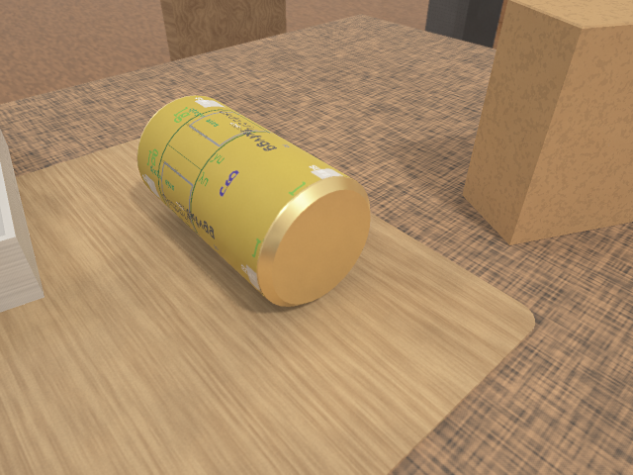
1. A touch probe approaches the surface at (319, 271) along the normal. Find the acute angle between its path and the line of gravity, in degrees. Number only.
90
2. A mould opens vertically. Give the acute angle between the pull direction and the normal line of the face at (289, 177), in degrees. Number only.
11
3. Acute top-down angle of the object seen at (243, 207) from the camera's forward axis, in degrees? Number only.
41
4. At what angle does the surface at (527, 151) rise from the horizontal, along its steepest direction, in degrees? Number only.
90
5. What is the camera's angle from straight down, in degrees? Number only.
52
